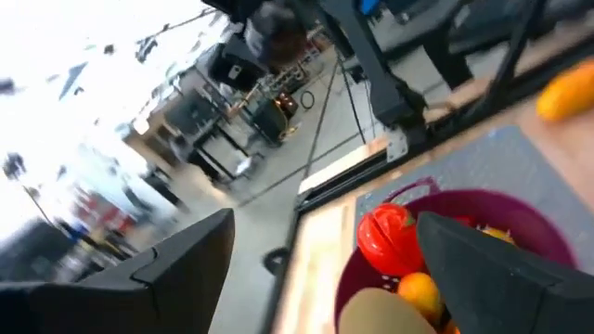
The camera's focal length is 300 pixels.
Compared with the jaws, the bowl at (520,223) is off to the right.
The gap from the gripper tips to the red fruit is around 124 mm.
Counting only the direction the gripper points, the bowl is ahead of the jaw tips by 76 mm.
